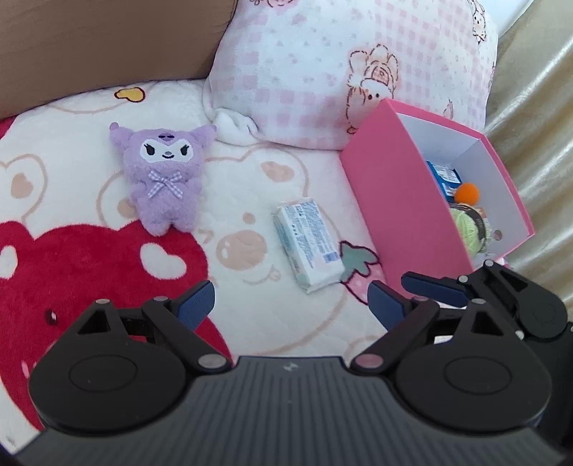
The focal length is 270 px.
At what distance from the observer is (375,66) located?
11.74 inches

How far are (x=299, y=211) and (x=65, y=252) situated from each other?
224 mm

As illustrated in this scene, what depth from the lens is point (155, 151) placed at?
20.5 centimetres

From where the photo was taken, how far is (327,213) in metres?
0.29

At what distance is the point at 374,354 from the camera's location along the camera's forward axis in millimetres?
61

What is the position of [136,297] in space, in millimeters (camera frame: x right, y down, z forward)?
(-122, 61, 183)

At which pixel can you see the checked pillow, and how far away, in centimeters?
(322, 72), 27.2 centimeters

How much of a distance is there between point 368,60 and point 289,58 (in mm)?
114

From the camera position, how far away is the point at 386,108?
0.26 meters

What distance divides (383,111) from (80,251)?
1.069ft

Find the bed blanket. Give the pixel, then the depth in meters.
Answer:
(251, 333), 0.209 meters

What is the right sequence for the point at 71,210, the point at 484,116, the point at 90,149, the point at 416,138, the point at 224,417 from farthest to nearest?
the point at 484,116, the point at 416,138, the point at 90,149, the point at 71,210, the point at 224,417

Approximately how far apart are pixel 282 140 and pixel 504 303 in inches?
10.60

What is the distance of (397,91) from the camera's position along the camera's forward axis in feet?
1.09

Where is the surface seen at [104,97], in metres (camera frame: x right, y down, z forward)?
(-0.221, -0.147, 0.238)

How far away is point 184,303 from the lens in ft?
0.34

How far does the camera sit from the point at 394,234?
0.27 m

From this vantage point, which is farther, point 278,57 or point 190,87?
point 190,87

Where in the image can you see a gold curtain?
[537,125]

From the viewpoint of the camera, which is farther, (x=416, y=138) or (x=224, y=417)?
(x=416, y=138)

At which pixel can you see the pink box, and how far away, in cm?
(405, 201), 25.0 cm
